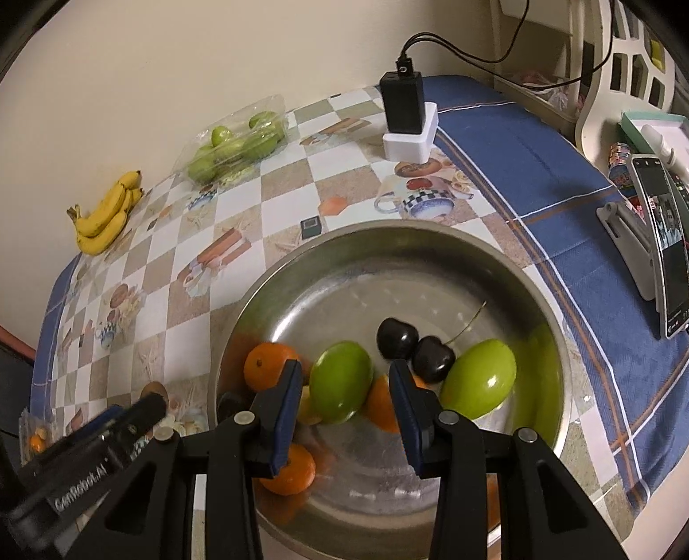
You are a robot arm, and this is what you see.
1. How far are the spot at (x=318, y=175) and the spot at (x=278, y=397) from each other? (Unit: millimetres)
approximately 272 mm
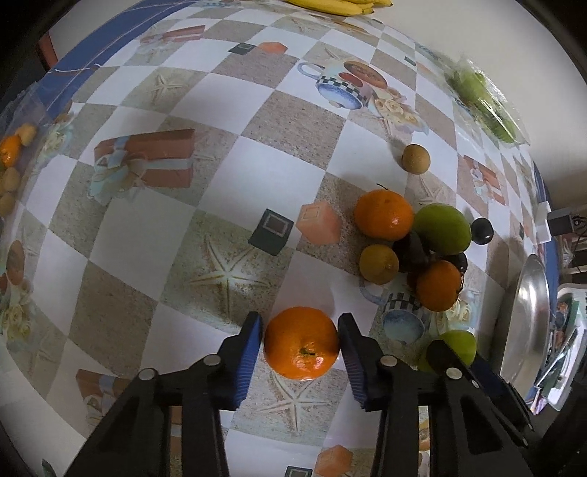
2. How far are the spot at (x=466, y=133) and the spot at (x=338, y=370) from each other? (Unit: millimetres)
approximately 329 mm
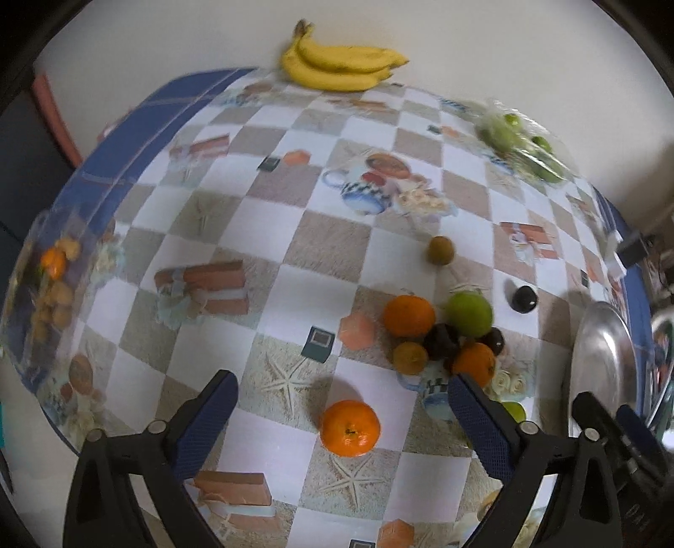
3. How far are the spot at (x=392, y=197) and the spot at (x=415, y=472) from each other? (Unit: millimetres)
approximately 259 mm
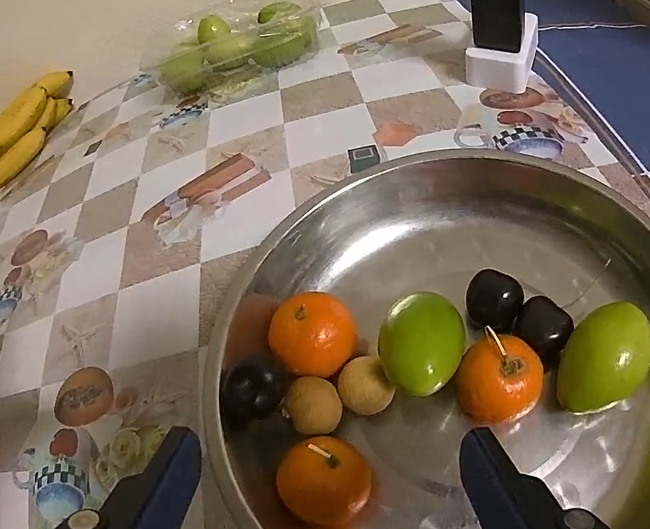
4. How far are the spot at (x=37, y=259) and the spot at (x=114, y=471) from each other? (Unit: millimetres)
approximately 236 mm
